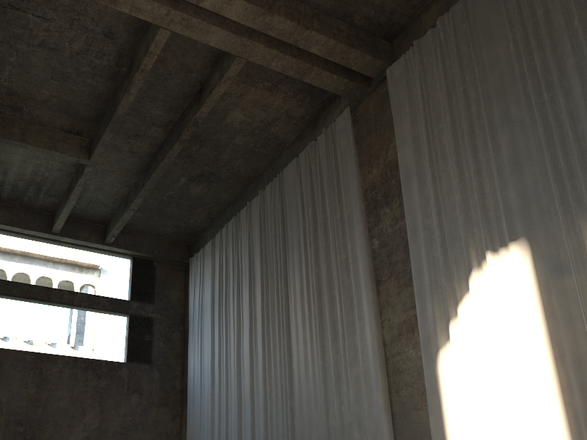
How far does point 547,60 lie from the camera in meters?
8.49

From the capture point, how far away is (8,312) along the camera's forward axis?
40833 millimetres

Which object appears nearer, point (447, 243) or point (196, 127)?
point (447, 243)

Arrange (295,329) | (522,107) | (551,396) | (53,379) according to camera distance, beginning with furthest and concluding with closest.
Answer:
(53,379) > (295,329) > (522,107) > (551,396)

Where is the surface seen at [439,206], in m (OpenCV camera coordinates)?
(2.18, -0.20, 9.53)

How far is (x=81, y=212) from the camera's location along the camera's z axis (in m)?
16.7

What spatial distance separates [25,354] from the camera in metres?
15.0

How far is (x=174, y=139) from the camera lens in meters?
13.4

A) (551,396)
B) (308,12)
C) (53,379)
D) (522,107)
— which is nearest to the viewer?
(551,396)

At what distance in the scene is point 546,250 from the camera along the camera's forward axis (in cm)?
771

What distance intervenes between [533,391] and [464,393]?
3.40ft

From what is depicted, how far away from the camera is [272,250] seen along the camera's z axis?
1376cm

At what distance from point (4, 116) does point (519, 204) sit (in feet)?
33.9

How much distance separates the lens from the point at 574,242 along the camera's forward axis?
7.42m

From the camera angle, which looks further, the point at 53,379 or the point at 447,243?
the point at 53,379

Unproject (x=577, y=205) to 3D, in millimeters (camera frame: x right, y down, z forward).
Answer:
(3295, -156, 7485)

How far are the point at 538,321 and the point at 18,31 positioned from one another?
965 cm

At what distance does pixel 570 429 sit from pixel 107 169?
11.6 meters

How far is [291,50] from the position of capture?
11.4 meters

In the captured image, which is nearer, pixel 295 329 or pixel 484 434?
pixel 484 434

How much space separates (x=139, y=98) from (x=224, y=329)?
5.70 metres

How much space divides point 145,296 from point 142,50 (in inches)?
318

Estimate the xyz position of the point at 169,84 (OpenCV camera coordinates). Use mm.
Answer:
(-2433, -2646, 12534)
